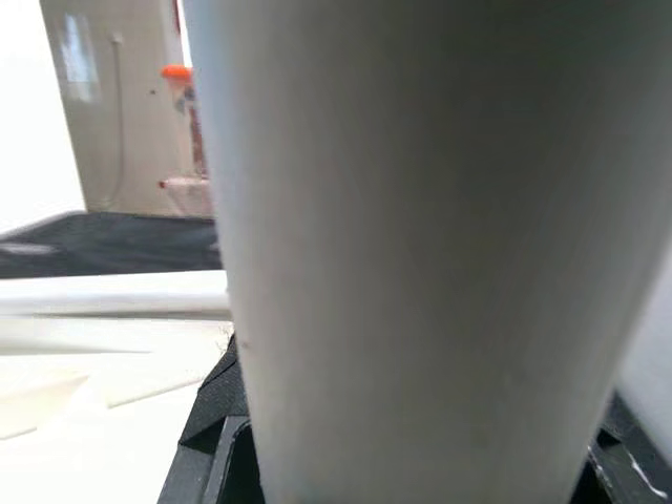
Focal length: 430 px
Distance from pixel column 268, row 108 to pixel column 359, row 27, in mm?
Approx. 14 millimetres

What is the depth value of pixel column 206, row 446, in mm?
Approx. 66 millimetres

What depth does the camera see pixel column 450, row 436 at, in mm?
Approx. 58 millimetres

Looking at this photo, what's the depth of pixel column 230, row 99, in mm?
Approx. 54 millimetres

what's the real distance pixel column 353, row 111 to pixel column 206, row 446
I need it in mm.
Approx. 54 millimetres

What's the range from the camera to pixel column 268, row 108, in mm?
Approx. 51 millimetres

